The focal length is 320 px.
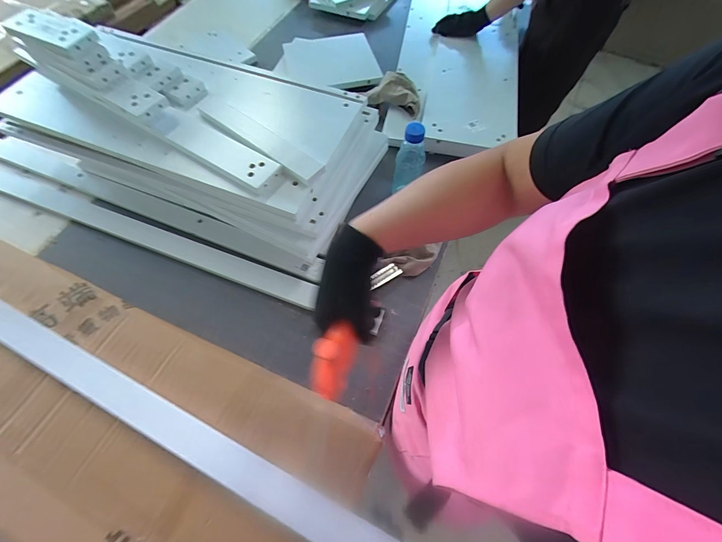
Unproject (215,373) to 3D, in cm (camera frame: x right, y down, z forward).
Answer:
(-23.9, 16.8, 52.4)

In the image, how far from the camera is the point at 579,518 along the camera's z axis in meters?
0.150

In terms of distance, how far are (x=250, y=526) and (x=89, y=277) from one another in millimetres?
596

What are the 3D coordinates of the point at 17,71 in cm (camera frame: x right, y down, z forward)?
(-79.4, -46.1, 74.0)

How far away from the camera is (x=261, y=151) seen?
604 millimetres

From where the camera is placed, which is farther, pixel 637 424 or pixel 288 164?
pixel 288 164

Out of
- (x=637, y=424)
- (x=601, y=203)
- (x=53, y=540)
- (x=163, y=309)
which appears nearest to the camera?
(x=637, y=424)

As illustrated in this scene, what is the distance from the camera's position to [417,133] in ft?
2.021

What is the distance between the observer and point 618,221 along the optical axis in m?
0.189

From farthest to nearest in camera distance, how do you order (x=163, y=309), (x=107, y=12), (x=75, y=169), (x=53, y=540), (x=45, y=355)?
(x=107, y=12), (x=75, y=169), (x=163, y=309), (x=45, y=355), (x=53, y=540)

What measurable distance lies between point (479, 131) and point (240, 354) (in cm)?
76.4

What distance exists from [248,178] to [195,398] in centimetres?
38.0

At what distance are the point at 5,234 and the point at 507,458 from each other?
1.060 m

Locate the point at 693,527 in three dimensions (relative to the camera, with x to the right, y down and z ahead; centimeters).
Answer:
(12.5, 9.6, 12.0)

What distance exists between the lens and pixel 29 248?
70.8 centimetres

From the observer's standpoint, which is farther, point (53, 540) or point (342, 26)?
point (342, 26)

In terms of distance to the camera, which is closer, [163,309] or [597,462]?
[597,462]

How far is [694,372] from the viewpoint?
0.144 metres

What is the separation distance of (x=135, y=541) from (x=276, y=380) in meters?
0.268

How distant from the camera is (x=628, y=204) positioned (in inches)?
7.38

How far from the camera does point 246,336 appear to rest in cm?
62.5

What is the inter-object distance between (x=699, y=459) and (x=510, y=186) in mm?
253

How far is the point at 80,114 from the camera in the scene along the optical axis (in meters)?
0.682
